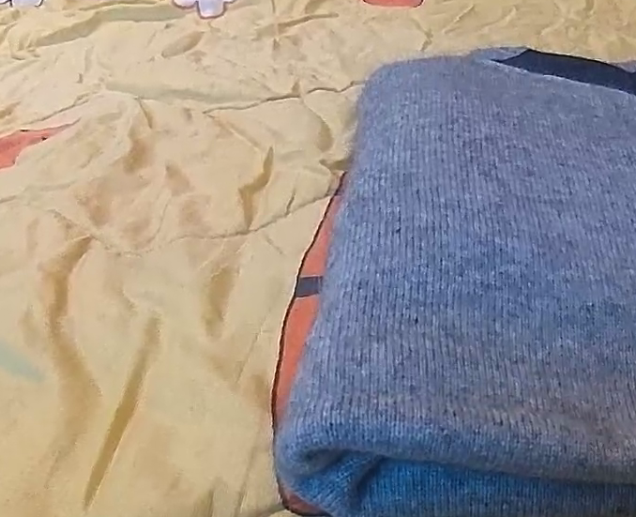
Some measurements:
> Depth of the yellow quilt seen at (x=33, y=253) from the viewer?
approximately 263 millimeters
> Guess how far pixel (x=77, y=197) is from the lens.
approximately 299 millimeters
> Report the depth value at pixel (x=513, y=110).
approximately 232 millimeters
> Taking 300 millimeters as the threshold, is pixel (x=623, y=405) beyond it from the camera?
no
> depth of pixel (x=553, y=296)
approximately 165 millimeters
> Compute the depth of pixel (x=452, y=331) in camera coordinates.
approximately 157 millimeters
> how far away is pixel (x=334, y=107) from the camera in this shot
approximately 363 millimeters
